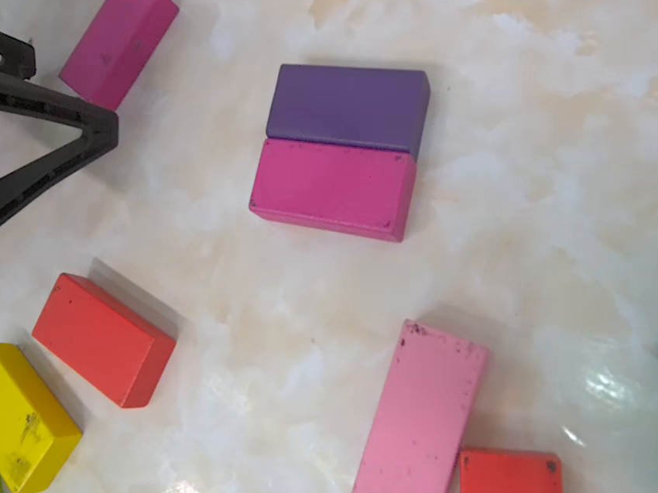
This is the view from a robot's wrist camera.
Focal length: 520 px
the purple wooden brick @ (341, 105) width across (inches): 1.1
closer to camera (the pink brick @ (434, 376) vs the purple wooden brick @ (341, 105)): pink brick
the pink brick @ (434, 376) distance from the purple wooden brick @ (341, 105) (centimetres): 10.0
